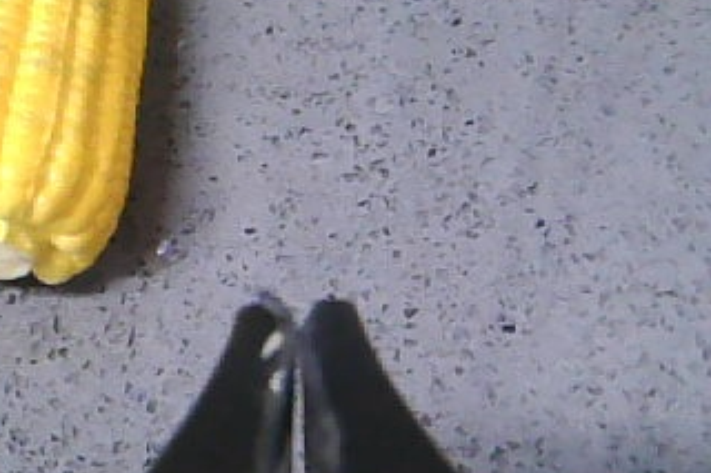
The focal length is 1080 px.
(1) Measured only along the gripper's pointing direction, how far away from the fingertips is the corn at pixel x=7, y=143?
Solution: 0.094 meters in the pointing direction.
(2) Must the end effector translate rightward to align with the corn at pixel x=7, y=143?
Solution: no
